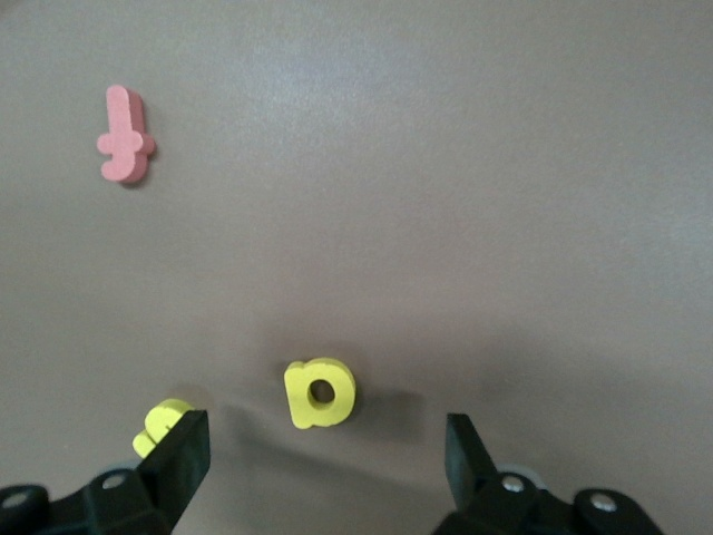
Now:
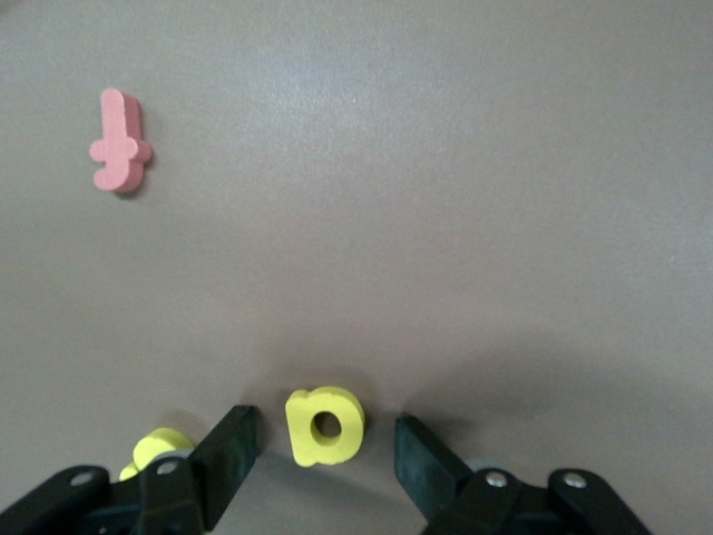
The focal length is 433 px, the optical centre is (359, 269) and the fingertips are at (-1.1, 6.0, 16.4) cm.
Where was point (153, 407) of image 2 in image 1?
[161, 380]
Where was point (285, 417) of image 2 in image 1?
[284, 385]
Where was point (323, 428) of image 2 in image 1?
[318, 394]
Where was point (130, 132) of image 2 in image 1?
[135, 126]
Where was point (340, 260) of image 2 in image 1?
[331, 243]
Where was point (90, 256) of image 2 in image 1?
[98, 242]
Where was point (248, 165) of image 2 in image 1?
[246, 157]
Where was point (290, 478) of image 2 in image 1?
[290, 441]
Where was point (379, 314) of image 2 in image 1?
[368, 293]
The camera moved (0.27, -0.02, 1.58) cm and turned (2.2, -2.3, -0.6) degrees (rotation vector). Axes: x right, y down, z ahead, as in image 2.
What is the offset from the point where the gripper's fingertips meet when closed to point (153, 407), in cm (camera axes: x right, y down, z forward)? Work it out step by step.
Same point in image 1: (161, 380)
Lens distortion: small
Without the rotation = (161, 380) rotated by (-2.2, 2.3, 0.6) degrees = (178, 394)
Shift in x = 178 - 153 = 25 px
Pixels from centre = 178 - 359 = -181 px
Depth = (focal length · move right - pixels from centre · move ahead) / shift = (433 · 0.27 - (-181) · 1.58) / 25 = (116.91 - (-285.98)) / 25 = 402.89 / 25 = 16.1 cm
Right of the camera ≈ -7.8 cm
Down from the camera ≈ 5.2 cm
Offset = (right, down, depth) - fingertips = (-7.8, 5.2, 16.1) - (-1.1, 6.0, 16.4) = (-6.7, -0.8, -0.3) cm
Between the fingers? no
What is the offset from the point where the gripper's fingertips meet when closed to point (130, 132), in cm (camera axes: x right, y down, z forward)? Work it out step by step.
Same point in image 1: (135, 126)
Lens distortion: small
Without the rotation = (135, 126) rotated by (-2.2, 2.3, 0.6) degrees = (160, 145)
Shift in x = 160 - 130 = 30 px
Pixels from centre = 160 - 359 = -199 px
Depth = (focal length · move right - pixels from centre · move ahead) / shift = (433 · 0.27 - (-199) · 1.58) / 30 = (116.91 - (-314.42)) / 30 = 431.33 / 30 = 14.4 cm
Right of the camera = (x - centre x) · depth / focal length = (130 - 359) · 14.4 / 433 = -7.6 cm
Down from the camera = (y - centre y) · depth / focal length = (132 - 269) · 14.4 / 433 = -4.6 cm
Offset = (right, down, depth) - fingertips = (-7.6, -4.6, 14.4) - (-1.1, 6.0, 16.4) = (-6.5, -10.6, -2.0) cm
Between the fingers? no
